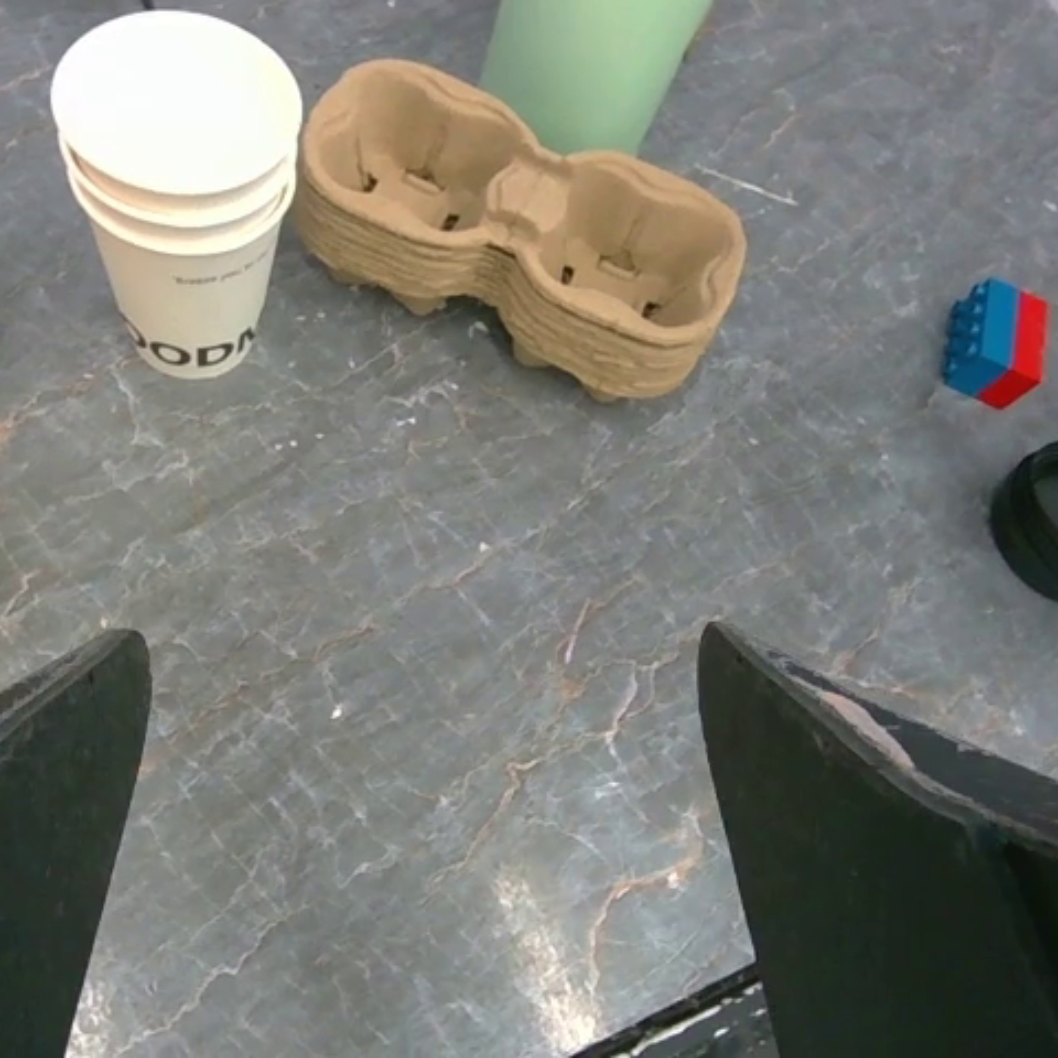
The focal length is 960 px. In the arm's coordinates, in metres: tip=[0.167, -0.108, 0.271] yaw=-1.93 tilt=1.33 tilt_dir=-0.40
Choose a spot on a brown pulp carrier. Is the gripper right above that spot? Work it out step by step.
Brown pulp carrier: at (543, 208)
Spot straight below the gripper: (302, 858)
Gap right in the picture: about 0.090 m
Gap up in the picture: about 0.280 m
Picture right, in the arm's axes = (cos(yaw), sin(yaw)) = (cos(-1.93), sin(-1.93)) = (-0.352, -0.936)
Picture up, in the arm's axes = (-sin(yaw), cos(yaw)) = (0.936, -0.352)
Move = gap right * picture right + gap up * picture up = 0.090 * (-0.352, -0.936) + 0.280 * (0.936, -0.352) = (0.230, -0.183) m
Target = tip + move = (0.167, -0.108) + (0.230, -0.183) = (0.397, -0.291) m
Length of the move = sqrt(0.230^2 + (-0.183)^2) = 0.294 m
Lined up (within 0.02 m)? 0.294 >= 0.02, so no
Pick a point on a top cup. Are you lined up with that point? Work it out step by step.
Top cup: at (173, 87)
Spot straight below the gripper: (302, 858)
Gap right in the picture: about -0.072 m
Gap up in the picture: about 0.261 m
Picture right, in the arm's axes = (cos(yaw), sin(yaw)) = (cos(-1.93), sin(-1.93)) = (-0.352, -0.936)
Picture up, in the arm's axes = (-sin(yaw), cos(yaw)) = (0.936, -0.352)
Move = gap right * picture right + gap up * picture up = -0.072 * (-0.352, -0.936) + 0.261 * (0.936, -0.352) = (0.270, -0.024) m
Target = tip + move = (0.167, -0.108) + (0.270, -0.024) = (0.437, -0.132) m
Length of the move = sqrt(0.270^2 + (-0.024)^2) = 0.271 m
Lined up (within 0.02 m)? 0.271 >= 0.02, so no
